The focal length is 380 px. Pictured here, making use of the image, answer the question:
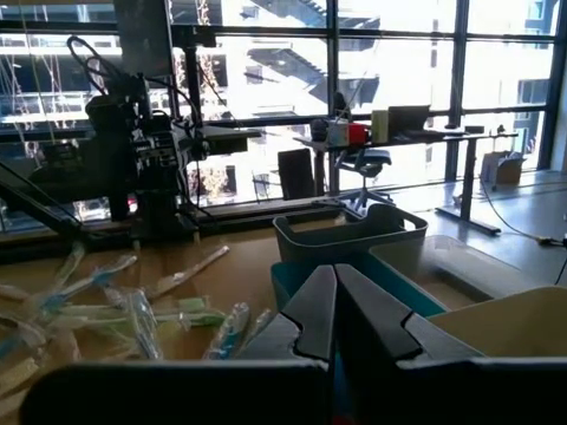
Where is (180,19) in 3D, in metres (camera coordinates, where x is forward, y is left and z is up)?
(3.385, 0.903, 1.693)

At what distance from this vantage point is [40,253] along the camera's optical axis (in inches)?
26.81

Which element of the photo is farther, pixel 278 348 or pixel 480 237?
pixel 480 237

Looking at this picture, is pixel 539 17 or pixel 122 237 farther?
pixel 539 17

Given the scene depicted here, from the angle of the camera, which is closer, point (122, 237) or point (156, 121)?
point (156, 121)

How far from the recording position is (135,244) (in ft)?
2.309

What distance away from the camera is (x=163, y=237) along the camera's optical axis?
28.71 inches

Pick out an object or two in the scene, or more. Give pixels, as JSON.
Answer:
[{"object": "windows", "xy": [272, 83]}]

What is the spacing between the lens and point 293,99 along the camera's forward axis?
3750 mm

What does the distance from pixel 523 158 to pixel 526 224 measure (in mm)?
1579

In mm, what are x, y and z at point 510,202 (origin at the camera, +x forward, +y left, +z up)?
(3782, -2322, 102)

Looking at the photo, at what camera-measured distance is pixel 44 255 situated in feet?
2.238

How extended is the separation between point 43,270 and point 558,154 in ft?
18.702

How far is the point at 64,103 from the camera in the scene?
318.5 centimetres

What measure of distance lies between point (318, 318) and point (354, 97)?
4101mm

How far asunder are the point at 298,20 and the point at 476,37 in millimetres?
2096

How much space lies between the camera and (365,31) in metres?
3.783

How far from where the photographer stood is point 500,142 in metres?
4.474
